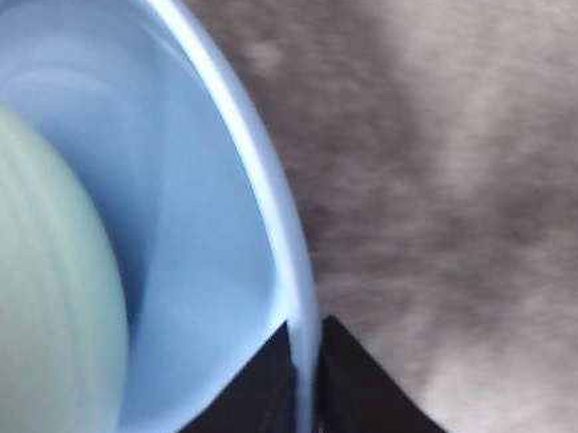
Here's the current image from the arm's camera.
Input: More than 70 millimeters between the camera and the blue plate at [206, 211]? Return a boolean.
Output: True
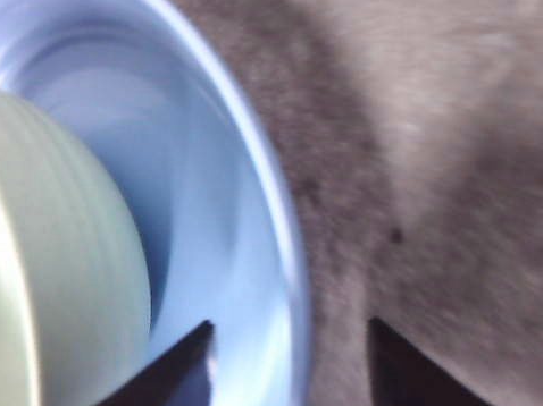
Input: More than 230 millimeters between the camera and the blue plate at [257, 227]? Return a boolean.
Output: False
